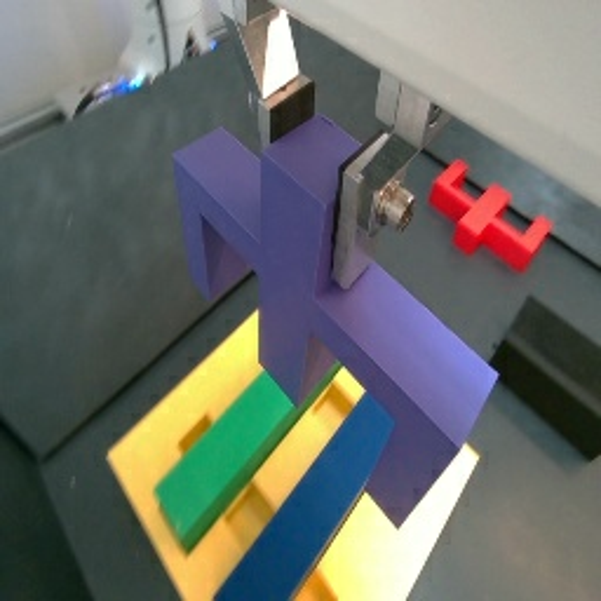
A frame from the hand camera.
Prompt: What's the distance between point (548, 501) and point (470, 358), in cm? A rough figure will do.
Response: 32cm

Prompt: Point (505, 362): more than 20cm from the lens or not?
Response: yes

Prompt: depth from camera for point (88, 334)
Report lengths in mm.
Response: 378mm

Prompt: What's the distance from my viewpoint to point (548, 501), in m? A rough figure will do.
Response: 0.36m

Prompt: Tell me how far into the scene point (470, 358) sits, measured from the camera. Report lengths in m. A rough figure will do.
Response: 0.14m

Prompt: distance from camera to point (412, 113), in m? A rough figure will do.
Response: 0.10m

